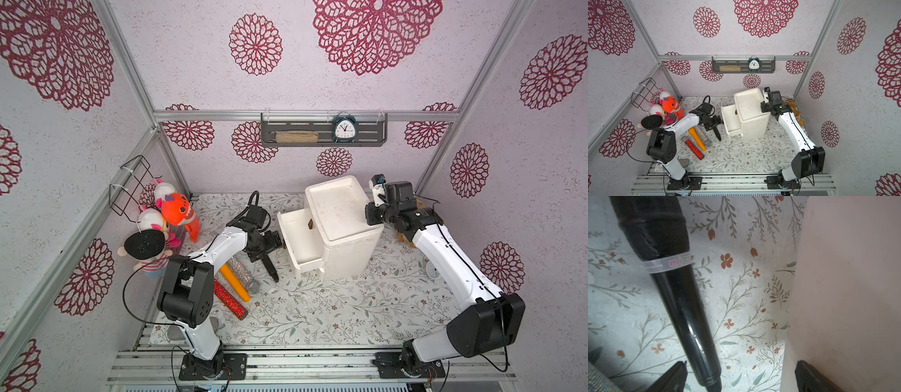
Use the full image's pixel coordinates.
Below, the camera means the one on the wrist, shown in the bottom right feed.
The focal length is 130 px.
Between pixel (775, 262) and the mic at pixel (682, 305), how far is it? Roughly is fine. Answer in a sentence.
The Euclidean distance from the mic at pixel (682, 305) to pixel (775, 262) measures 131 mm.

how far behind pixel (664, 202), depth-wise, is the mic at pixel (682, 305)? Roughly is fine. Answer in a sentence.
The extra depth of the mic at pixel (682, 305) over pixel (664, 202) is 21 mm.

Of the counter at pixel (748, 282) and pixel (702, 366), is the latter farther from the camera?
no

Camera distance of pixel (673, 366)? Roughly is fine. Tell me briefly.
The z-distance from the camera to pixel (673, 366) is 84 mm.

Okay, how far behind pixel (775, 262) does pixel (774, 370) sit? Roughly is fine. Answer in a sentence.
Behind pixel (775, 262), at a greater camera distance, sits pixel (774, 370), by 53 mm.

In this picture, how far from the camera is pixel (758, 282)? Roughly is fine. Tell me briefly.
The picture puts pixel (758, 282) at a depth of 176 mm.

Along the viewing direction, how far away is pixel (758, 287)? Roughly is fine. Tell me briefly.
The z-distance from the camera to pixel (758, 287) is 178 mm.

